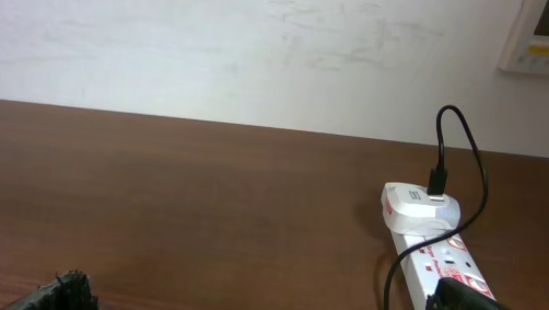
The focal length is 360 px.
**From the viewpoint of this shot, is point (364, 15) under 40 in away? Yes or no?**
yes

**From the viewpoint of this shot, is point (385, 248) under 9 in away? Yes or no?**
no

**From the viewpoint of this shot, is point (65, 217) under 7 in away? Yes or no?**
no

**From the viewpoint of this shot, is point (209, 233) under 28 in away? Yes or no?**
yes

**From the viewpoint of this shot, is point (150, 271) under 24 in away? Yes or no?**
yes

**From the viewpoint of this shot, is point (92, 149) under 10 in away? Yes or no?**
no

